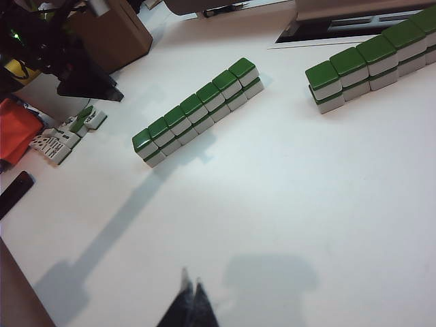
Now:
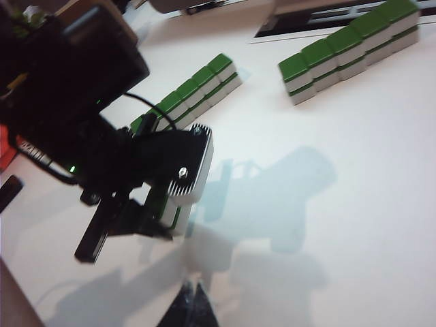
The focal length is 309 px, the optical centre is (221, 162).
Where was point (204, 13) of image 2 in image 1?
[221, 16]
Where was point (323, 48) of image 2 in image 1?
[355, 57]
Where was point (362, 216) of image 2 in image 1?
[398, 232]
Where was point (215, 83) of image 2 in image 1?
[237, 88]
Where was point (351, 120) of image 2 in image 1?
[383, 131]
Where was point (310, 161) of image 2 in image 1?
[340, 172]
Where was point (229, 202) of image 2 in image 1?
[253, 211]
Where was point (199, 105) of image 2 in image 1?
[219, 110]
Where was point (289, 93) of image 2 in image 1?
[317, 101]
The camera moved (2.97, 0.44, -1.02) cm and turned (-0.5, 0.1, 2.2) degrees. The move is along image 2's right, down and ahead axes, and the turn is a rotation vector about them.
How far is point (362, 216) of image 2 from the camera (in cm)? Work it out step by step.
Same point in image 1: (398, 232)
Lens distortion: small
Without the rotation = (398, 232) rotated by (0.5, -0.1, -2.2) degrees = (399, 222)
Shift in x = 399 - 362 = 37 px
Pixels from centre = 399 - 221 = 178 px
Depth = (focal length × move right - pixels from centre × move ahead) / shift = (309 × 2.97 - 178 × (-1.02)) / 37 = (917.73 - (-181.56)) / 37 = 1099.29 / 37 = 29.7 cm
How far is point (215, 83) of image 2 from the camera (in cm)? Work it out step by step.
Same point in image 1: (237, 88)
Lens distortion: small
Without the rotation = (237, 88) rotated by (0.5, -0.1, -2.2) degrees = (234, 85)
Shift in x = 234 - 215 = 19 px
Pixels from centre = 234 - 221 = 13 px
Depth = (focal length × move right - pixels from centre × move ahead) / shift = (309 × 2.97 - 13 × (-1.02)) / 19 = (917.73 - (-13.26)) / 19 = 930.99 / 19 = 49.0 cm
